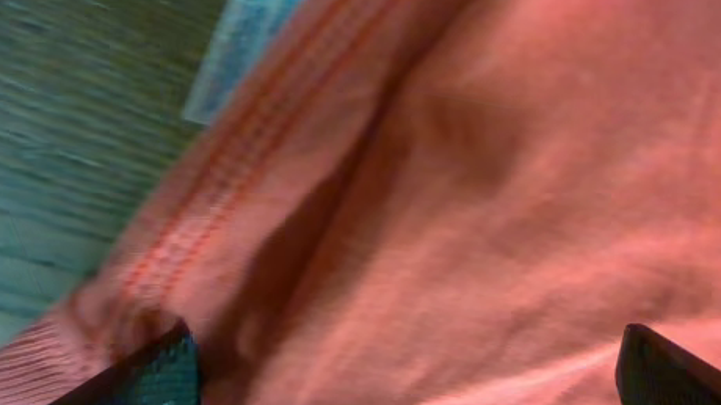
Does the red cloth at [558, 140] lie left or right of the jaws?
Right
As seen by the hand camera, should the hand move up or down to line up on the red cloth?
Up
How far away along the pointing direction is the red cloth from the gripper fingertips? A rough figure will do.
About 49 mm
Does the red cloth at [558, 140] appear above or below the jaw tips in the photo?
Above
